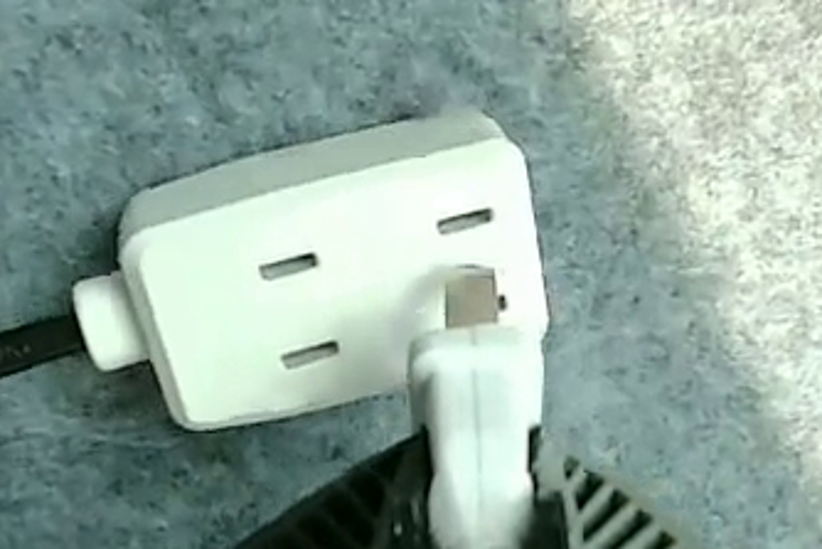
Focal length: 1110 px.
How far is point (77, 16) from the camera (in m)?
0.135
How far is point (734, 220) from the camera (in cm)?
16.7
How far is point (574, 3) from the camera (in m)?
0.148
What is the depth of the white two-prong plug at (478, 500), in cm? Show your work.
Actual size ≈ 1.1 cm
Opposite edges: (429, 500), (532, 500)
Size in pixels = 532 - 429 = 103 px
Distance from the camera = focal length × actual size / size in pixels = 1110 × 1.1 / 103 = 11.9 cm
